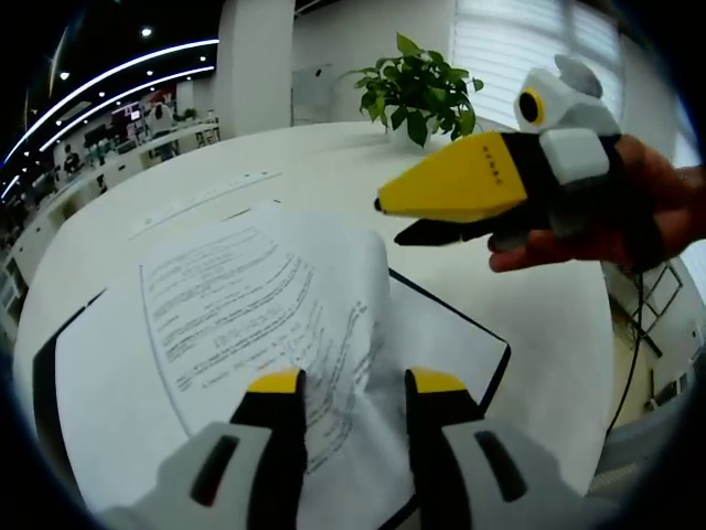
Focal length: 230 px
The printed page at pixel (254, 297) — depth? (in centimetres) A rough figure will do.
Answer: 16 cm
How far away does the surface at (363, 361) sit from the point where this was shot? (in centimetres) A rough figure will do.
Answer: 13 cm
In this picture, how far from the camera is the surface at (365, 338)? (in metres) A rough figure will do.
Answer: 0.14 m
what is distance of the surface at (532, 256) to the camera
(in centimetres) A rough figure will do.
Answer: 11 cm
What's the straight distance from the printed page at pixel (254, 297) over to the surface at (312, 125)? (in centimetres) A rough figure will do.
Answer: 105 cm
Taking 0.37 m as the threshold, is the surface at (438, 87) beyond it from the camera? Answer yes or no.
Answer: yes
